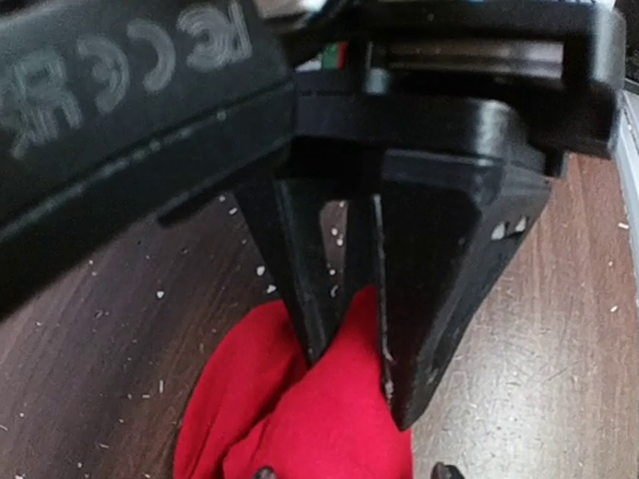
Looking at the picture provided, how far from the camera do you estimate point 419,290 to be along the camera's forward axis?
0.079 m

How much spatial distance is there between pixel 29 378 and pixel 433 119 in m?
0.168

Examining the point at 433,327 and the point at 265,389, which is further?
the point at 265,389

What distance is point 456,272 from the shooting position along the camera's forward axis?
0.072 m

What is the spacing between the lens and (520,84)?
0.061 m

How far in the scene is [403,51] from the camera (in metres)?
0.072

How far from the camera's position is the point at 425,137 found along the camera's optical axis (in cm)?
6.6

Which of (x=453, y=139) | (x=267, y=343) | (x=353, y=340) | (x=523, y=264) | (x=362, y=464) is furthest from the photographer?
(x=523, y=264)

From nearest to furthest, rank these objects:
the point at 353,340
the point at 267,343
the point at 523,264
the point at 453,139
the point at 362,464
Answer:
the point at 453,139, the point at 362,464, the point at 353,340, the point at 267,343, the point at 523,264

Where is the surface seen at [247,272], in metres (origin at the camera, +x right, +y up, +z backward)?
(-0.029, -0.013, -0.168)

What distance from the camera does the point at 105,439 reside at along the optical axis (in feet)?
0.407

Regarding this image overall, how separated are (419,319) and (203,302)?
0.101 metres

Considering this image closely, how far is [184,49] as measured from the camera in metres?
0.032

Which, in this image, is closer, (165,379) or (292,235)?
(292,235)

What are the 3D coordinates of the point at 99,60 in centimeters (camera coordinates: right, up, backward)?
(-1.6, 1.3, -2.7)

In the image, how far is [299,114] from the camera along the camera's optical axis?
82mm

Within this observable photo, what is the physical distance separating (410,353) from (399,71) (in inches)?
2.30

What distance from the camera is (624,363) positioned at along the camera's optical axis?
137 mm

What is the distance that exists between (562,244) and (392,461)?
0.449 feet

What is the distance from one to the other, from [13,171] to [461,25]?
0.213 feet

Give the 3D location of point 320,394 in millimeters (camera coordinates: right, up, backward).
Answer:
(0, -39, -101)

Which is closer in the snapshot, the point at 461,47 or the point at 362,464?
the point at 461,47

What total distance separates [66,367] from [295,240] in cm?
11.2
